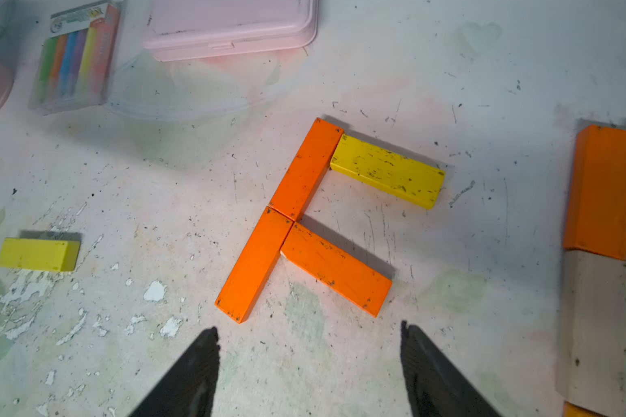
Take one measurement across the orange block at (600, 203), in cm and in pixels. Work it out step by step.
Real span ≈ 8.9 cm
Endpoints: (594, 252), (610, 127)
Apparent span = √((610 - 594)² + (252 - 127)²) = 126 px
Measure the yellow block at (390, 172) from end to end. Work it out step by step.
Real span ≈ 8.9 cm
Endpoints: (335, 150), (438, 191)
Apparent span = √((438 - 335)² + (191 - 150)²) = 111 px
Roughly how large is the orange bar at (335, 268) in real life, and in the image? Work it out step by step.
Real span ≈ 8.8 cm
Endpoints: (287, 237), (384, 300)
Apparent span = √((384 - 287)² + (300 - 237)²) = 116 px
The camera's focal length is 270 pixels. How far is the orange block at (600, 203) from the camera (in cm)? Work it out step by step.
Distance = focal length · real span / apparent span = 270 · 8.9 / 126 = 19.1 cm
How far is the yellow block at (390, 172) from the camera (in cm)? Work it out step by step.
Distance = focal length · real span / apparent span = 270 · 8.9 / 111 = 21.6 cm
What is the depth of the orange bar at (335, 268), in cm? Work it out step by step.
Distance = focal length · real span / apparent span = 270 · 8.8 / 116 = 20.5 cm
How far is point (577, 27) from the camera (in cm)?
24.1
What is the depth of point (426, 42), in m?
0.269
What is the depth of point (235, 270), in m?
0.236
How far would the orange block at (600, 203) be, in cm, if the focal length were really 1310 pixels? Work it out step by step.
Distance = focal length · real span / apparent span = 1310 · 8.9 / 126 = 92.5 cm
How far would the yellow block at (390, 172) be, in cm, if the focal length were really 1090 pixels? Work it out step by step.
Distance = focal length · real span / apparent span = 1090 · 8.9 / 111 = 87.4 cm
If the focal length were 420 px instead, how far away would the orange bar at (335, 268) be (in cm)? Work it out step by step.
Distance = focal length · real span / apparent span = 420 · 8.8 / 116 = 31.9 cm
